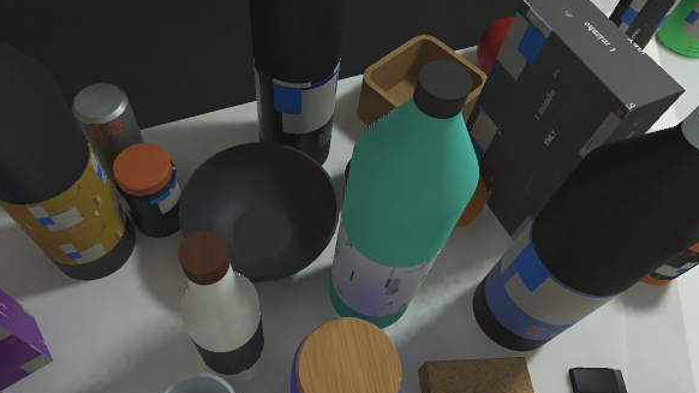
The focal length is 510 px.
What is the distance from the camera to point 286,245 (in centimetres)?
56.8

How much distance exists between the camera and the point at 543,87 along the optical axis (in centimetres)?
48.5

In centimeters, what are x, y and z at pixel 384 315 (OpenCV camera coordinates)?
(3.4, 11.5, 49.7)

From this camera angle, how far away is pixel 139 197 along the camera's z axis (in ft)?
1.604

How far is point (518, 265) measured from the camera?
45.1 cm

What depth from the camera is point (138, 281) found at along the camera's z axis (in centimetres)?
53.1

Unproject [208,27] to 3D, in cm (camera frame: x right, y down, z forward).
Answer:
(-23.0, -27.4, 82.7)

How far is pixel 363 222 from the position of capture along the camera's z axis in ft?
1.215

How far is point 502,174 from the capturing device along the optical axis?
58.3cm

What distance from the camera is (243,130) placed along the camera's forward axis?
65.3 centimetres

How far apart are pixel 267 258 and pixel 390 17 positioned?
0.608m

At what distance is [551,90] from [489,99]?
90mm
